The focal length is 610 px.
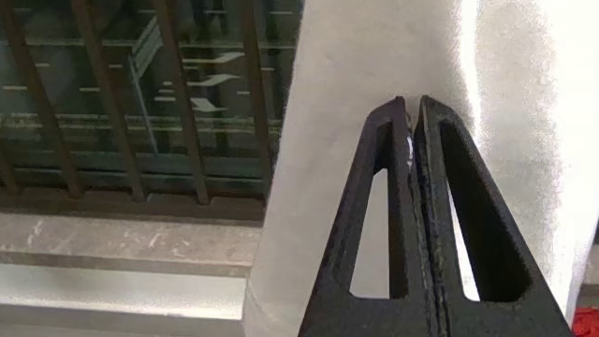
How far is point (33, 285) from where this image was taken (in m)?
1.41

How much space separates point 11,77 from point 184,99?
32.9 cm

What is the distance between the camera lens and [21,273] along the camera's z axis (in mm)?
1397

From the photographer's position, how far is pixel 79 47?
1080mm

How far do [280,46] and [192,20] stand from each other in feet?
0.48

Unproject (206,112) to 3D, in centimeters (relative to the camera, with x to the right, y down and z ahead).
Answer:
(-17.1, -10.4, 113.8)

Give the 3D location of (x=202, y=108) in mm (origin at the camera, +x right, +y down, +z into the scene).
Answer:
(-176, -112, 1132)

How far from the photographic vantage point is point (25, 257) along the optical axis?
1317 mm

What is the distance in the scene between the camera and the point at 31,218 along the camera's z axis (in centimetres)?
134.2

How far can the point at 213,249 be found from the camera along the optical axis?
4.000 ft

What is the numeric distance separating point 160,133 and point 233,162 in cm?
14.8

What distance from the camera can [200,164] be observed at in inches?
47.81

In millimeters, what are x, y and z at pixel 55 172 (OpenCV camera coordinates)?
(-502, 6, 1311)

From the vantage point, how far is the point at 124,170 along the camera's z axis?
125.5 centimetres

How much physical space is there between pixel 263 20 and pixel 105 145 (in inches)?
17.67

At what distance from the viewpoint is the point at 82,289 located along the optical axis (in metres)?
1.39
